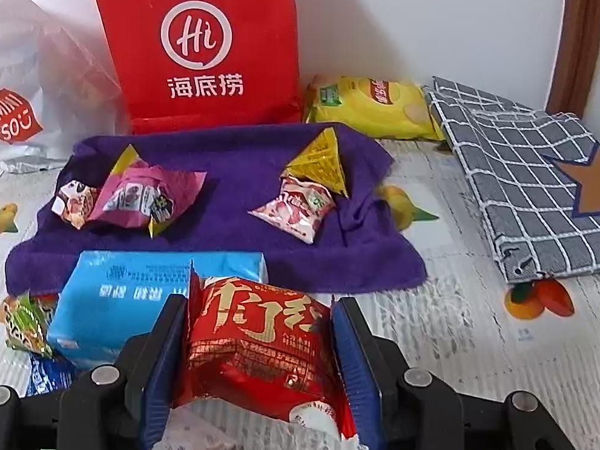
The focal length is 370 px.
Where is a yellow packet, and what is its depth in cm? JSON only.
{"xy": [316, 163], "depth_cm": 36.1}
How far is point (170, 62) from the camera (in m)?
0.40
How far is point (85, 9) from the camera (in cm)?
46.1
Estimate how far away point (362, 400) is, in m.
0.07
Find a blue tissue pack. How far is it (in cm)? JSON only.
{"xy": [114, 295], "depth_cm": 24.2}
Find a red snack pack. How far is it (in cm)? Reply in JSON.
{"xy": [259, 352], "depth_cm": 9.3}
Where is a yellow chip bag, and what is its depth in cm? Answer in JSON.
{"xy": [380, 109], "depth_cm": 44.9}
